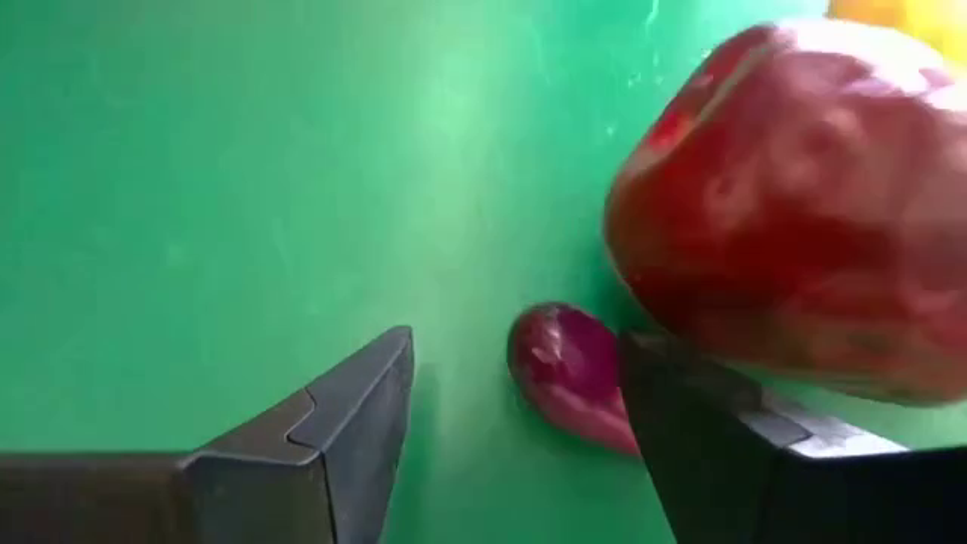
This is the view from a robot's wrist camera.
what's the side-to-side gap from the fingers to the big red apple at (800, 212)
Right 1.6 in
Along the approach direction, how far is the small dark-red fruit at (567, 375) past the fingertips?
0.3 in
